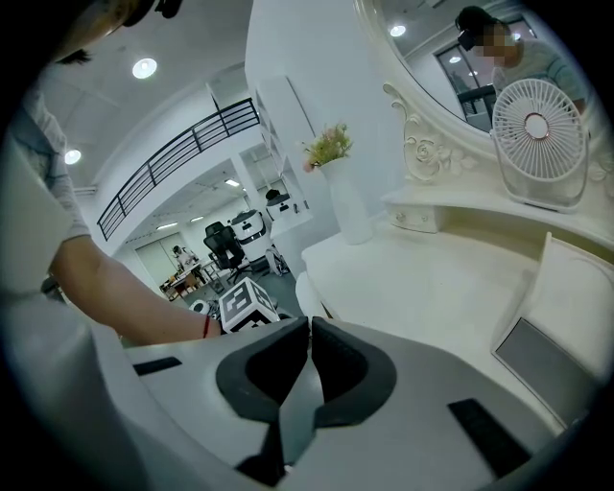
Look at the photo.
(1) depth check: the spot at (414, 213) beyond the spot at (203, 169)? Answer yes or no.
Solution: no
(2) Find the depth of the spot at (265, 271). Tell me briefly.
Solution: The depth is 8.3 feet.
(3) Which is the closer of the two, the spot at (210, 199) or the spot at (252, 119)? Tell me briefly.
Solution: That would be the spot at (252, 119).
